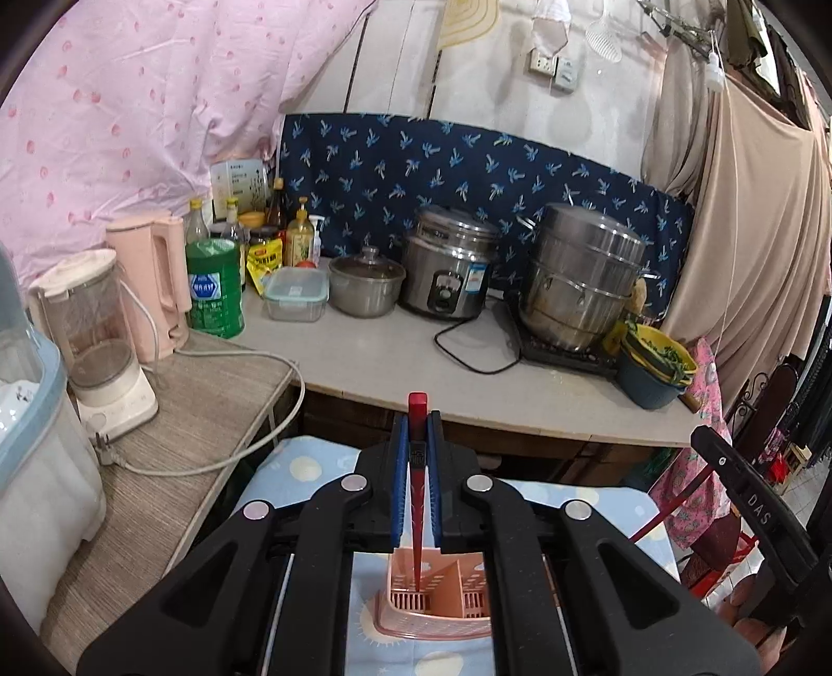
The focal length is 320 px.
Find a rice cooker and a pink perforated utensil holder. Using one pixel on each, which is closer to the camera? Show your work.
Rice cooker: at (449, 259), depth ≈ 72.1 cm
Pink perforated utensil holder: at (449, 609), depth ≈ 20.8 cm
Compare the depths: 20.8 < 72.1
Answer: pink perforated utensil holder
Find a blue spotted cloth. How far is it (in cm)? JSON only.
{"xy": [365, 172], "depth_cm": 90.1}
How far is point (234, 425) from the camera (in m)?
0.373
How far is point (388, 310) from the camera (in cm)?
79.1
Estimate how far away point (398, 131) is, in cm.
81.7
